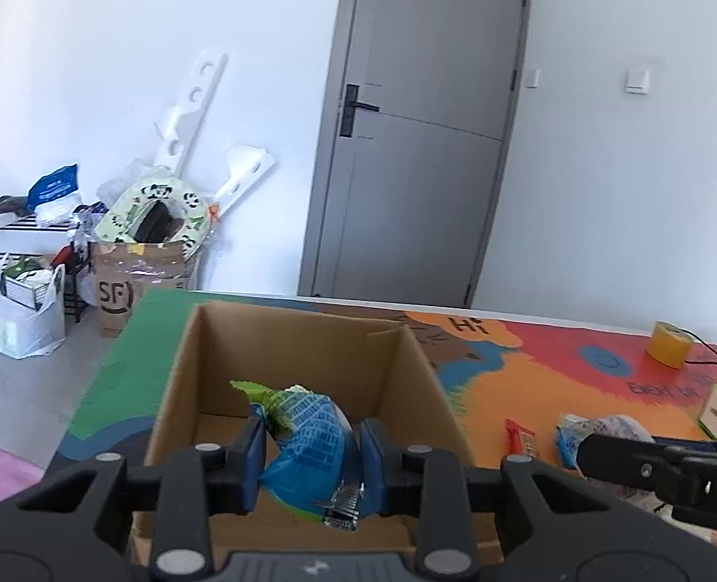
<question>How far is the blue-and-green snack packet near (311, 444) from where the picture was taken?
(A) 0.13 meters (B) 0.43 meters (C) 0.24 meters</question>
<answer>(A) 0.13 meters</answer>
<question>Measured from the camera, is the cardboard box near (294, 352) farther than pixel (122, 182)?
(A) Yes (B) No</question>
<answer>(B) No</answer>
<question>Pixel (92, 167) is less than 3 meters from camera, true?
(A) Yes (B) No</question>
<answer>(A) Yes</answer>
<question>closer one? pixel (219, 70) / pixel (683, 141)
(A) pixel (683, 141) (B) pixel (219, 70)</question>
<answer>(A) pixel (683, 141)</answer>
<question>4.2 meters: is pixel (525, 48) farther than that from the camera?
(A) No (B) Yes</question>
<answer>(A) No</answer>
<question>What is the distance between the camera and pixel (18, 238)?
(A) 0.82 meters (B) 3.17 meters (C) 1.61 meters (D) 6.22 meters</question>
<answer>(C) 1.61 meters</answer>
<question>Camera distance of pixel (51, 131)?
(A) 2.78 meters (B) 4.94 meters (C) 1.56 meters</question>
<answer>(C) 1.56 meters</answer>
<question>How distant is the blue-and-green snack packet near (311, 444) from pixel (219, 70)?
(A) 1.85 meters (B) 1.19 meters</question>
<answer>(A) 1.85 meters</answer>
